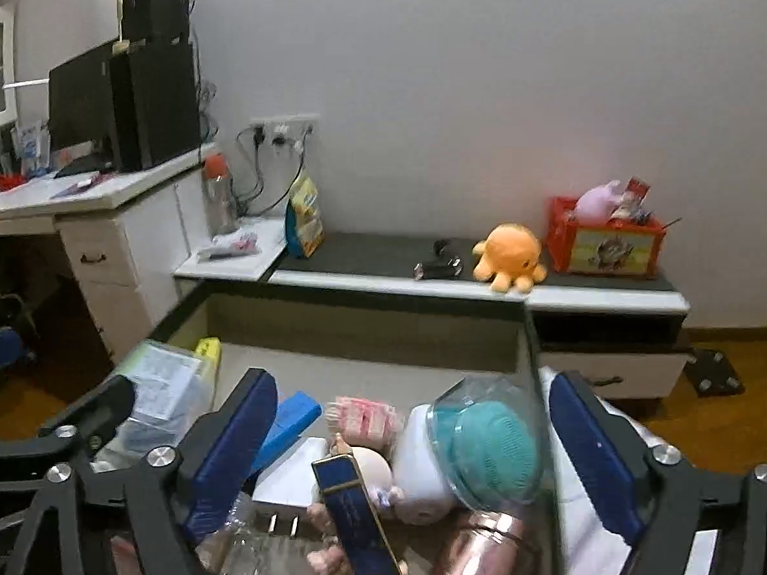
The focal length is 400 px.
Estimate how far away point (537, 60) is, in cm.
98.5
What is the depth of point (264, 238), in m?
1.15
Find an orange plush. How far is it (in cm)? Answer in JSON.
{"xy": [509, 254], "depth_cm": 96.3}
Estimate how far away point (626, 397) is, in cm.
101.5
